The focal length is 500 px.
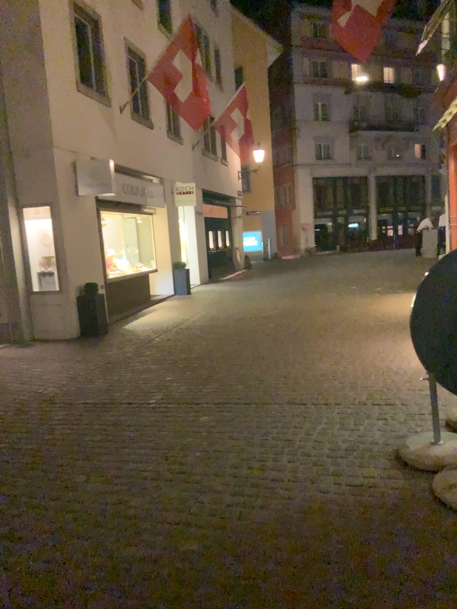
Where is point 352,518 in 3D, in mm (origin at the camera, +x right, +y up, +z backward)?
(633, -1121, -2562)

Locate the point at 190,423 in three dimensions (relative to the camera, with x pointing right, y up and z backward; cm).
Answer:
(-31, -105, -423)

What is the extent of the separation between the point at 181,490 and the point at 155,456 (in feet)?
1.96

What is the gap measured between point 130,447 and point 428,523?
222 centimetres

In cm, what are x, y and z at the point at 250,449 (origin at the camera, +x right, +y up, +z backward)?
(16, -107, -357)

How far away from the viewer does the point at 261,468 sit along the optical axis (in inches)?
128

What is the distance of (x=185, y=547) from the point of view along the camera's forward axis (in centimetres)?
251

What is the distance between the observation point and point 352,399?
4.25 m

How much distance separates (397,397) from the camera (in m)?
4.12

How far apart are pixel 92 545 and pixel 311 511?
116 centimetres

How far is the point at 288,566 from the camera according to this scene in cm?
228

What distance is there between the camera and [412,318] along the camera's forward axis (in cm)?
305

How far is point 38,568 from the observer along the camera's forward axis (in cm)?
250

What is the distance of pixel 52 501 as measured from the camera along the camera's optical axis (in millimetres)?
3160

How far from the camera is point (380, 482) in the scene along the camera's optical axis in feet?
9.41
